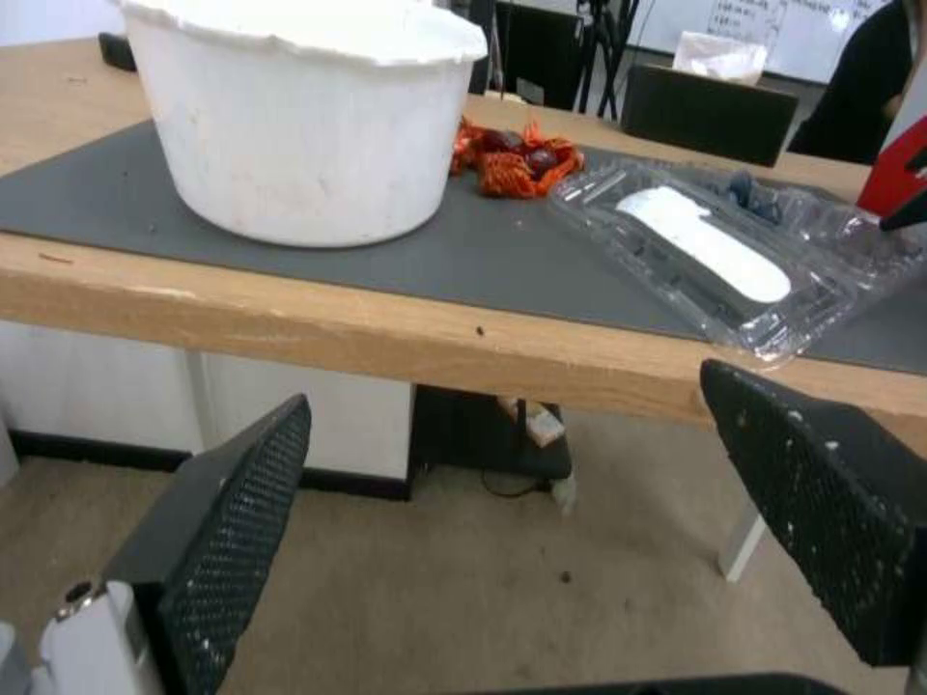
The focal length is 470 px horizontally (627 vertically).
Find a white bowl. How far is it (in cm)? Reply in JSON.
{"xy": [300, 116], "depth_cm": 23.3}
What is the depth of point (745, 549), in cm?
111.6
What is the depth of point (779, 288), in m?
0.28
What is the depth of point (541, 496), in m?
1.25
